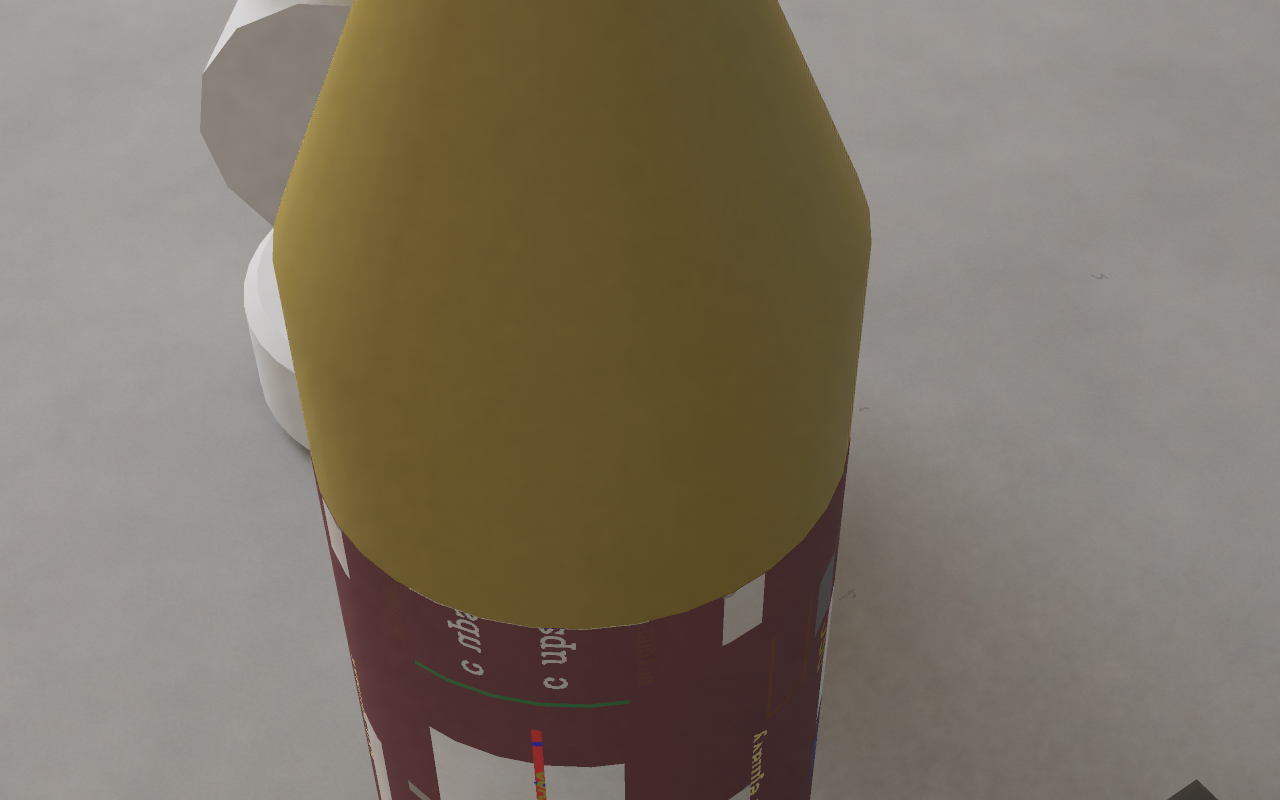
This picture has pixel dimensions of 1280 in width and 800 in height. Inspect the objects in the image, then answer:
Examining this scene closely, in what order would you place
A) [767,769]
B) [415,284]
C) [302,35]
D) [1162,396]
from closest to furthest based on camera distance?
[415,284], [767,769], [302,35], [1162,396]

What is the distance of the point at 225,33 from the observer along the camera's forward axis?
14.90 inches

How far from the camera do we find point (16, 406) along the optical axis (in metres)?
0.469

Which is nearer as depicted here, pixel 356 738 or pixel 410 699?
pixel 410 699

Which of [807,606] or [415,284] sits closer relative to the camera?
[415,284]

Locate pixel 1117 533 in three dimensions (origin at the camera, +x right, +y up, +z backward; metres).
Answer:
(0.115, -0.032, -0.437)

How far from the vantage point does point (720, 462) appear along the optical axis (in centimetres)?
21.5

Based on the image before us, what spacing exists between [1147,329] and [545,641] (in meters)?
0.299

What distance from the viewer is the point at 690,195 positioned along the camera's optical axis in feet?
0.649

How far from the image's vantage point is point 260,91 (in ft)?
1.232

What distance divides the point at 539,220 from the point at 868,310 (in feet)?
1.006

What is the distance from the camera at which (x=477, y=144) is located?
0.193 metres

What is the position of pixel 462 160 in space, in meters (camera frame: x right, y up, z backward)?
(-0.019, 0.026, -0.195)

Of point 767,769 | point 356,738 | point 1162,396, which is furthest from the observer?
point 1162,396

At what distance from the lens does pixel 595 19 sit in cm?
18.7

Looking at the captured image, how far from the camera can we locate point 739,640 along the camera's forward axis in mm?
243

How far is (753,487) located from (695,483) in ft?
0.033

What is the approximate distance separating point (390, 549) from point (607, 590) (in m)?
0.029

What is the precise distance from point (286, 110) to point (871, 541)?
0.170 meters

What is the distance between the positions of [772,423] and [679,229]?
30 millimetres

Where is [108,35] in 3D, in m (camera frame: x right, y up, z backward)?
(-0.172, 0.118, -0.587)

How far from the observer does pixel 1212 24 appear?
588 millimetres
